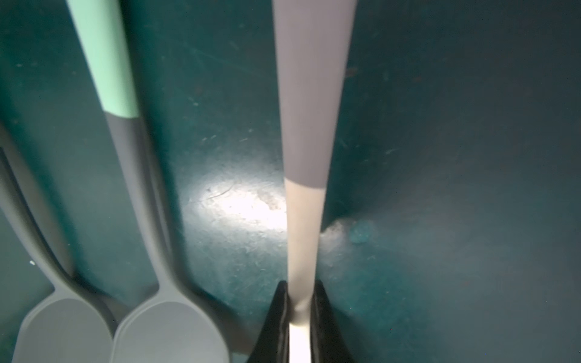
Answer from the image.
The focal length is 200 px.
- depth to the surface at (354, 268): 11.8 cm.
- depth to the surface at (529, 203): 9.0 cm.
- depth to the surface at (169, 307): 13.4 cm.
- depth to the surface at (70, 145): 11.6 cm.
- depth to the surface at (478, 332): 12.2 cm.
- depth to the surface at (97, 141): 11.2 cm.
